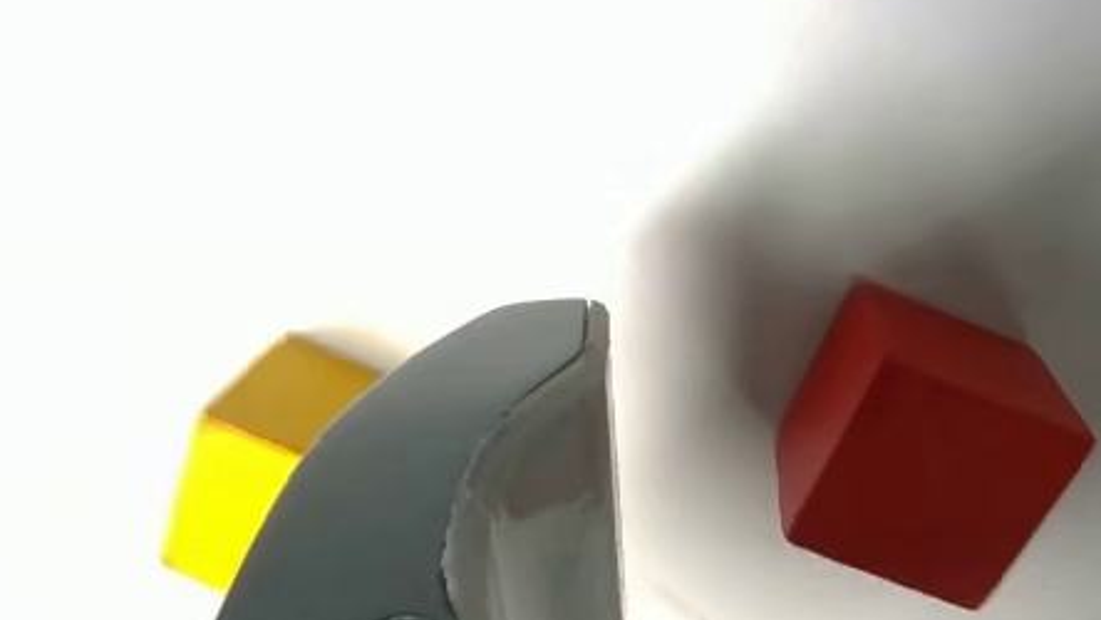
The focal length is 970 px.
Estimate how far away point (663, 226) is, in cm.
19.6
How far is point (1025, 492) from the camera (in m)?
0.17
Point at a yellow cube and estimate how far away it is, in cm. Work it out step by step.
Position in the image: (271, 412)
Edges: (168, 565), (325, 346)
Size in pixels = √((325 − 168)² + (565 − 346)²) = 269 px
True size ≈ 5.6 cm
Distance = focal length × true size / size in pixels = 970 × 5.6 / 269 = 20.2 cm
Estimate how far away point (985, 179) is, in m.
0.18
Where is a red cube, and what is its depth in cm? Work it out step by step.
Position in the image: (933, 442)
Edges: (794, 397), (1054, 503)
Size in pixels = √((1054 − 794)² + (503 − 397)²) = 281 px
True size ≈ 5.3 cm
Distance = focal length × true size / size in pixels = 970 × 5.3 / 281 = 18.3 cm
